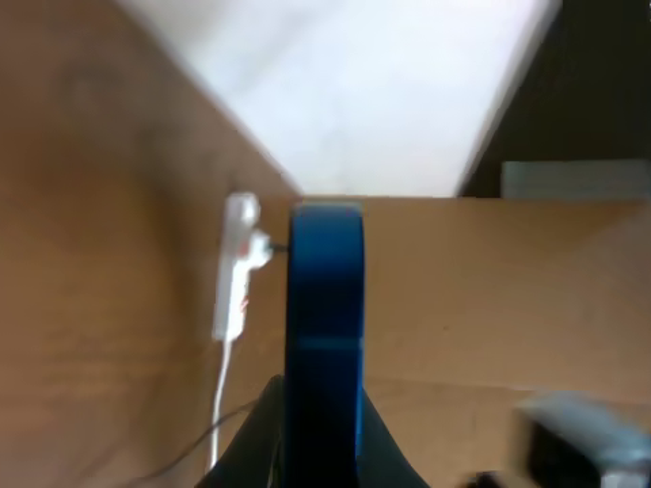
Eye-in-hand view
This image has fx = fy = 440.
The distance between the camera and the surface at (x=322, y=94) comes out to 22.0 inches.
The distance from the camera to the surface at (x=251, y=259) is 24.2 inches.
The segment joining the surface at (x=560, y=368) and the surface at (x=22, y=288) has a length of 37.2 inches.
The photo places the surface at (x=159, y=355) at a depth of 18.5 inches.
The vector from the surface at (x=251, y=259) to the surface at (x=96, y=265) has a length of 10.5 inches.
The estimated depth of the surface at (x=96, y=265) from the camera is 14.3 inches.
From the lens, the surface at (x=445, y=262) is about 38.9 inches away.
